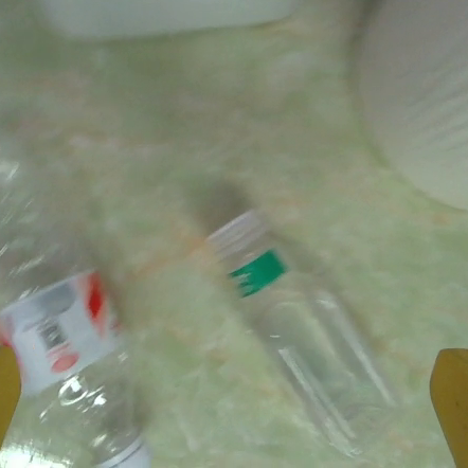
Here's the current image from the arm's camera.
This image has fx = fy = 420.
To bring the green-labelled bottle near 303,342 into the middle of the view after focusing on the red-labelled bottle near 39,300, should I tell the operator to pan left or right? Format: JSON
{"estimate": "right"}
If a robot sorting these two by position mixed up its rule and ordered them left-to-right instead of right-to-left, which comes first, the green-labelled bottle near 303,342 or the red-labelled bottle near 39,300? Format: JSON
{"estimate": "the red-labelled bottle"}
